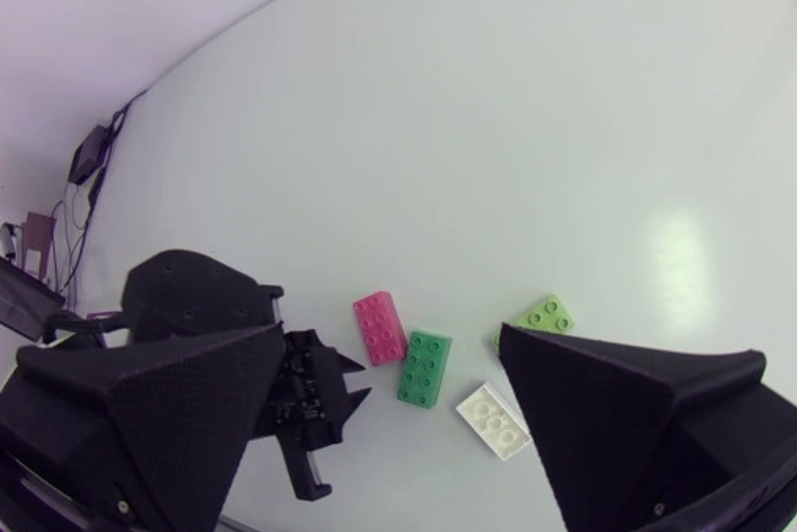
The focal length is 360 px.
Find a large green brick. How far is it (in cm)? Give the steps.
Pixel: (426, 359)
Opposite edges: (404, 365), (443, 374)
Span in the image = √((443 - 404)² + (374 - 365)²) = 40 px
Actual span ≈ 3.3 cm
Depth = focal length · actual span / span in the image = 360 · 3.3 / 40 = 29.7 cm
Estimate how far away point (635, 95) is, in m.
0.27
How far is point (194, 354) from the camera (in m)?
0.06
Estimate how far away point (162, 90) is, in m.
0.65
